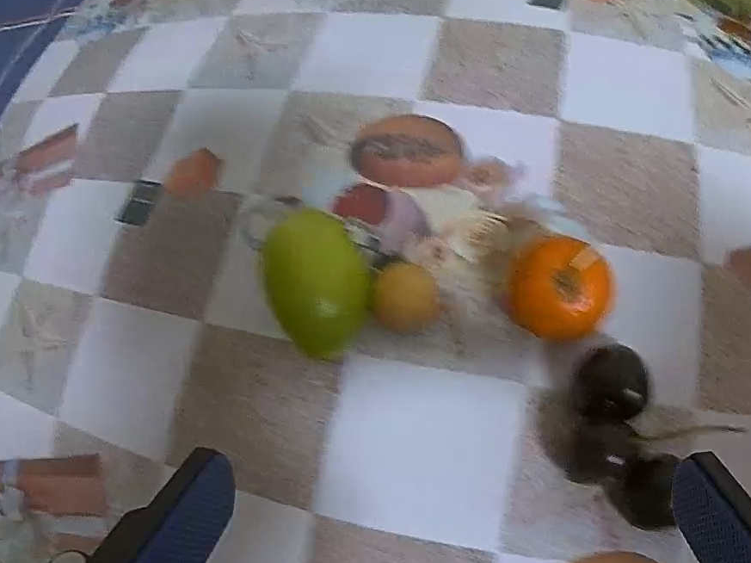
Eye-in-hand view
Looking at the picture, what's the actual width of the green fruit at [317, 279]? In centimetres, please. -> 3.6 centimeters.
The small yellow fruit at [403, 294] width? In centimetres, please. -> 2.3 centimeters.
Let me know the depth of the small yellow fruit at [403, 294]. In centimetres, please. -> 18.2 centimeters.
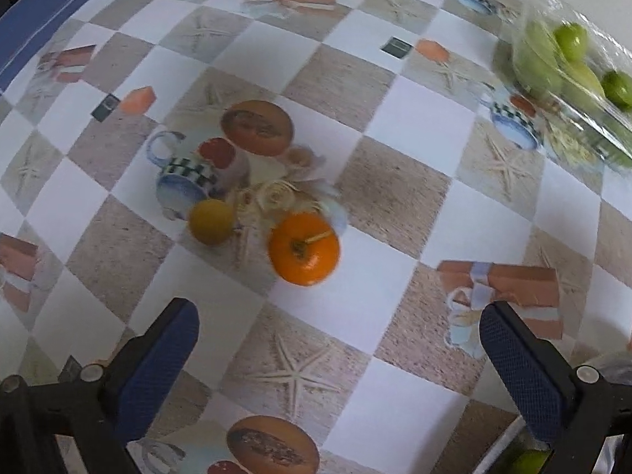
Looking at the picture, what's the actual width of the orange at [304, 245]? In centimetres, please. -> 3.6 centimeters.
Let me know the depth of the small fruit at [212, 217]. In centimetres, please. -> 17.6 centimeters.
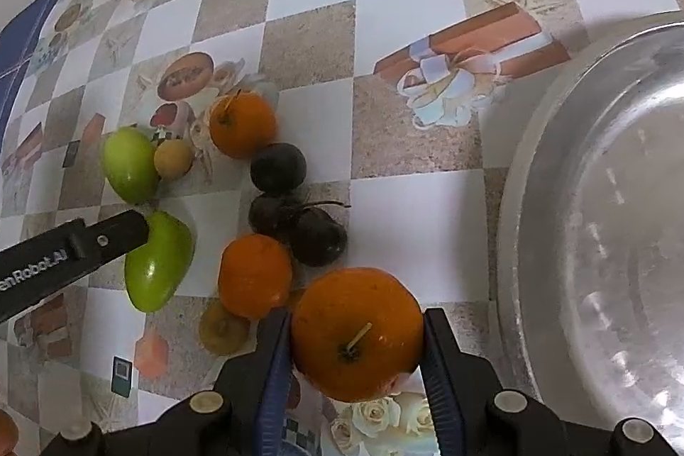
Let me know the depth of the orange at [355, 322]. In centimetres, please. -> 10.4 centimeters.
